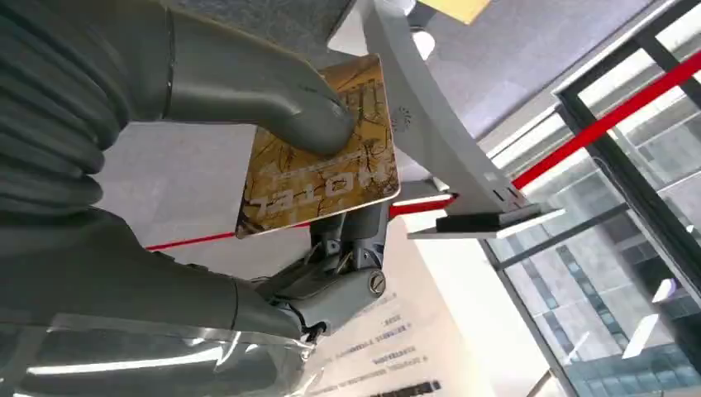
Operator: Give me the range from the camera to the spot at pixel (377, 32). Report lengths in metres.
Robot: About 1.280 metres.
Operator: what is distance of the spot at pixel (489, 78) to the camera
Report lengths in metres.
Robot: I'd say 2.158 metres.
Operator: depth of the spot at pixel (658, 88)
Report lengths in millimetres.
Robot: The depth is 1013 millimetres.
